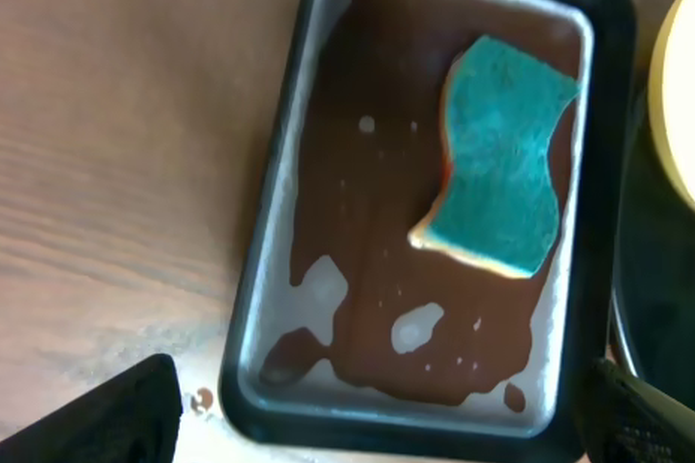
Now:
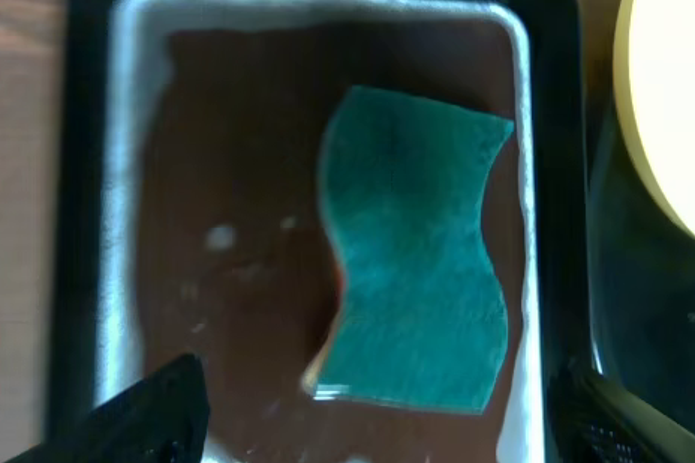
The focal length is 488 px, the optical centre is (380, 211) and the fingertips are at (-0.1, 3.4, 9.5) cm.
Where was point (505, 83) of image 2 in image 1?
[572, 65]
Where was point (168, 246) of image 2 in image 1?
[330, 122]
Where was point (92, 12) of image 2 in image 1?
out of view
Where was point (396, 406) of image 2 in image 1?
[474, 263]
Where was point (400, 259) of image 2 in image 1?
[497, 157]
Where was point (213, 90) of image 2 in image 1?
[376, 22]
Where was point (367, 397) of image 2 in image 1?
[459, 248]
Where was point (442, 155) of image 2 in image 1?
[534, 95]
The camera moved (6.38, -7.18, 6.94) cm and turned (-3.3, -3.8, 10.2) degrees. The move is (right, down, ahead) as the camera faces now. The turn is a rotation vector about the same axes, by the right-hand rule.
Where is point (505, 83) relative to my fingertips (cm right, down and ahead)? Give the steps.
Match in image 1: (572, 65)
Lens distortion: small
Corrected for the turn = (572, 65) rotated by (3.3, 3.8, -10.2) degrees = (582, -7)
Disparity in y = -7 - 83 = -90 px
Pixels from centre = -7 - 211 = -218 px
Depth = (focal length * move down - pixels from centre * move ahead) / disparity = (488 * (-7.18) - (-218) * 6.94) / (-90) = (-3503.84 - (-1512.92)) / (-90) = -1990.92 / (-90) = 22.1 cm
Right of the camera = (x - centre x) * depth / focal length = (505 - 380) * 22.1 / 488 = 5.7 cm
Down from the camera = (y - centre y) * depth / focal length = (83 - 211) * 22.1 / 488 = -5.8 cm
Offset = (right, down, depth) - fingertips = (5.7, -5.8, 22.1) - (-0.1, 3.4, 9.5) = (5.8, -9.2, 12.6) cm
Between the fingers? no
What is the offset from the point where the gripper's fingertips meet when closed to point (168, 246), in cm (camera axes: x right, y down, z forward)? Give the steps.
Match in image 1: (330, 122)
Lens distortion: small
Corrected for the turn = (330, 122) rotated by (3.3, 3.8, -10.2) degrees = (344, 101)
Disparity in x = 344 - 168 = 176 px
Pixels from centre = 344 - 380 = -36 px
Depth = (focal length * move right - pixels from centre * move ahead) / disparity = (488 * 6.38 - (-36) * 6.94) / 176 = (3113.44 - (-249.84)) / 176 = 3363.28 / 176 = 19.1 cm
Right of the camera = (x - centre x) * depth / focal length = (168 - 380) * 19.1 / 488 = -8.3 cm
Down from the camera = (y - centre y) * depth / focal length = (246 - 211) * 19.1 / 488 = 1.4 cm
Offset = (right, down, depth) - fingertips = (-8.3, 1.4, 19.1) - (-0.1, 3.4, 9.5) = (-8.2, -2.0, 9.6) cm
Between the fingers? no
